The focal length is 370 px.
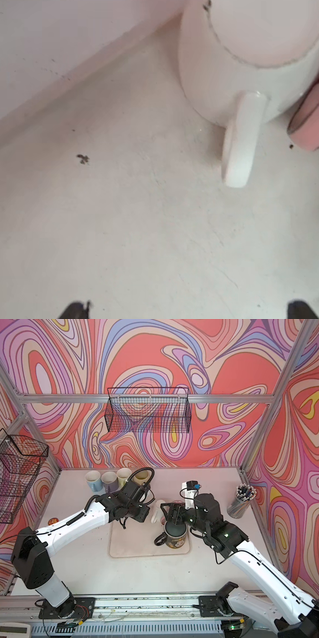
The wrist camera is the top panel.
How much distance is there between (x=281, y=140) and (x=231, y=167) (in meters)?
0.07

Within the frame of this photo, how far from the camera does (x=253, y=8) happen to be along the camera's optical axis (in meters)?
0.15

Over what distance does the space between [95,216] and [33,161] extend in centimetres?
5.5

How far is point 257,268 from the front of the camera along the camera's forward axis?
0.807 ft

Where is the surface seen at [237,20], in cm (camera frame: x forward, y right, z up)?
(14.7, 3.3, 5.4)

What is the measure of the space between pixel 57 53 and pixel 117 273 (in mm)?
146

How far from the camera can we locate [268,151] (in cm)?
24.5

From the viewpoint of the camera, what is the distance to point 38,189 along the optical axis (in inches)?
10.22

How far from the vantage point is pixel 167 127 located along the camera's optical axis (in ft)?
0.82

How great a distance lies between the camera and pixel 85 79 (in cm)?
25.3

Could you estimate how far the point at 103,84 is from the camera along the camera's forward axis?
0.839ft

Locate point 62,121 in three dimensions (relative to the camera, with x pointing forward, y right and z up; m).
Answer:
(0.258, -0.065, 0.026)

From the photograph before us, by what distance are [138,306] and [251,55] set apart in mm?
173

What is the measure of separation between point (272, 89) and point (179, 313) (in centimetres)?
15.6

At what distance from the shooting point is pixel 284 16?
0.14 metres

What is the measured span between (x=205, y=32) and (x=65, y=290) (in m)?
0.18

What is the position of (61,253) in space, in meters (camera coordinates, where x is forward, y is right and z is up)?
(0.258, -0.063, -0.056)

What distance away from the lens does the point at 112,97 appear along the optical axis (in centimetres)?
25.5
